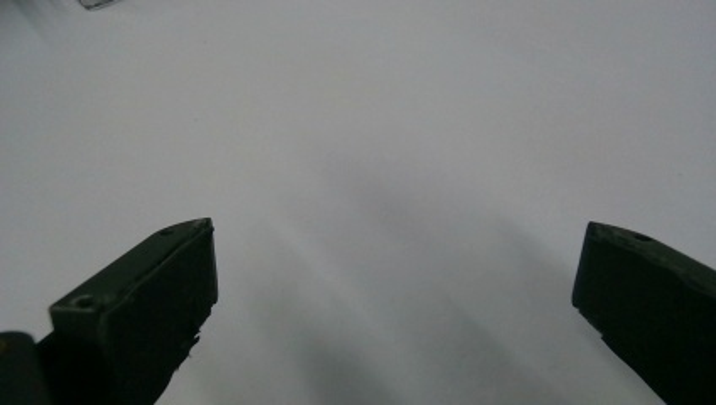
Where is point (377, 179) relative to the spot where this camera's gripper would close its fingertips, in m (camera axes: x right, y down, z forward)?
(0.000, -0.016, 0.048)

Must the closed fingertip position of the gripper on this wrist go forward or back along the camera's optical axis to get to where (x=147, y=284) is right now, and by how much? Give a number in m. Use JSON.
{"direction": "back", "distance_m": 0.050}

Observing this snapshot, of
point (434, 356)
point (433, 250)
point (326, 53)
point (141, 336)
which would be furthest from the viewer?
point (326, 53)

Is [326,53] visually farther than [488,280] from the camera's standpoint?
Yes

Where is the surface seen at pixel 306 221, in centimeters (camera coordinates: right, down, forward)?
(-2.1, 0.8, 15.0)

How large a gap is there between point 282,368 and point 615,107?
0.623 feet

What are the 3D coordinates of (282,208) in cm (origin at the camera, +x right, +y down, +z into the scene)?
(-3.1, 0.3, 15.5)

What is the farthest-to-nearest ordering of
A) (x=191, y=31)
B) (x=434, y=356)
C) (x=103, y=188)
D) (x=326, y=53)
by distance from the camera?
(x=191, y=31) > (x=326, y=53) > (x=103, y=188) > (x=434, y=356)

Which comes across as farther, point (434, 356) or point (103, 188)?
point (103, 188)

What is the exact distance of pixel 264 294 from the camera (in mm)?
133

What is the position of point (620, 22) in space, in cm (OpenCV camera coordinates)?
(15.9, -10.8, 22.0)

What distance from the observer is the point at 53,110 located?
204mm

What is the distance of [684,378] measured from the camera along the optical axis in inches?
2.54

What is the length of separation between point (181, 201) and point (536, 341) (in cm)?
14.8

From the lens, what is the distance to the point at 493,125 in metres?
0.175

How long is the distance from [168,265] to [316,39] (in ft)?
0.642

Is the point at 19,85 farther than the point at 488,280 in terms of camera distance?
Yes

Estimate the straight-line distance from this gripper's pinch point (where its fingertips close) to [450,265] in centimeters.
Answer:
3.8

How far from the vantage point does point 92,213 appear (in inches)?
6.30

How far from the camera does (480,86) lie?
193mm

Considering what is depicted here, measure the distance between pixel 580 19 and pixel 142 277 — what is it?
0.268 meters

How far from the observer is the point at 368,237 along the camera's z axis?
0.144 metres

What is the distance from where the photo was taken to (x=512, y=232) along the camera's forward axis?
0.465 ft

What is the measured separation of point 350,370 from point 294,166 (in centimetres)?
9.1

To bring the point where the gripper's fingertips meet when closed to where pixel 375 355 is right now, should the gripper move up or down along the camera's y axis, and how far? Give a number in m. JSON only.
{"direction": "down", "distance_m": 0.043}

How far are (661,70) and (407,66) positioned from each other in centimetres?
13.2

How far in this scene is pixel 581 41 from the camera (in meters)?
0.211
